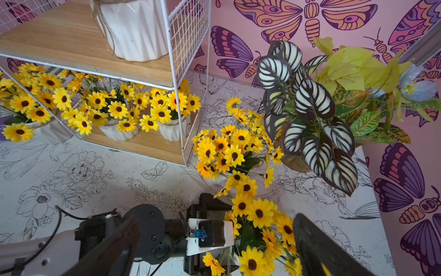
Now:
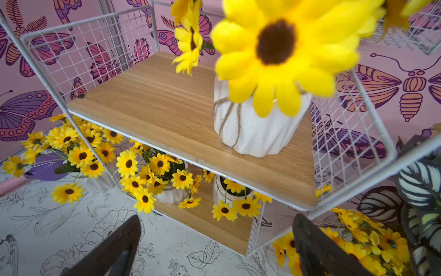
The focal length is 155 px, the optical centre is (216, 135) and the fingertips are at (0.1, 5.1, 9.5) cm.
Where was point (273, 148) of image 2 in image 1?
[149, 52]
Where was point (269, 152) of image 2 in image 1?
[149, 57]
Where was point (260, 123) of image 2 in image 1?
[121, 27]
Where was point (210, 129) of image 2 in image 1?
[109, 49]
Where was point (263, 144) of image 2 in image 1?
[136, 47]
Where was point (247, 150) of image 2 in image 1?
[131, 56]
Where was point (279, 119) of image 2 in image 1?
[132, 20]
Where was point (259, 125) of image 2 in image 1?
[122, 29]
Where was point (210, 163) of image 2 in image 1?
[104, 68]
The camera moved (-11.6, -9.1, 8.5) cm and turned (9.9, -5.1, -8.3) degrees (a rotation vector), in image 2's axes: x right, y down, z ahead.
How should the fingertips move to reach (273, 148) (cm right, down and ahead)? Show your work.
Match in image 1: (149, 52)
Lens distortion: small
Corrected for the turn = (149, 52) rotated by (-9.9, 5.1, 8.3) degrees = (178, 79)
Shift in x = 178 - 273 = -95 px
Pixels from centre = 178 - 216 = -38 px
Depth = (focal length * move right - pixels from centre * move ahead) / shift = (155 * (-11.6) - (-38) * 8.5) / (-95) = (-1798 - (-323)) / (-95) = -1475 / (-95) = 15.5 cm
Right of the camera = (x - centre x) * depth / focal length = (273 - 216) * 15.5 / 155 = 5.7 cm
Down from the camera = (y - centre y) * depth / focal length = (148 - 135) * 15.5 / 155 = 1.3 cm
From the fingertips = (right, down, depth) - fingertips = (5.7, 1.3, 15.5) - (0.1, 5.1, 9.5) = (5.6, -3.8, 6.0) cm
Would closing now pinch that exact spot? no
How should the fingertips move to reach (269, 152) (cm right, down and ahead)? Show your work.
Match in image 1: (149, 57)
Lens distortion: small
Corrected for the turn = (149, 57) rotated by (-9.9, 5.1, 8.3) degrees = (178, 83)
Shift in x = 178 - 269 = -91 px
Pixels from centre = 178 - 216 = -38 px
Depth = (focal length * move right - pixels from centre * move ahead) / shift = (155 * (-11.6) - (-38) * 8.5) / (-91) = (-1798 - (-323)) / (-91) = -1475 / (-91) = 16.2 cm
Right of the camera = (x - centre x) * depth / focal length = (269 - 216) * 16.2 / 155 = 5.5 cm
Down from the camera = (y - centre y) * depth / focal length = (152 - 135) * 16.2 / 155 = 1.8 cm
From the fingertips = (right, down, depth) - fingertips = (5.5, 1.8, 16.2) - (0.1, 5.1, 9.5) = (5.4, -3.3, 6.7) cm
Would closing now pinch that exact spot? no
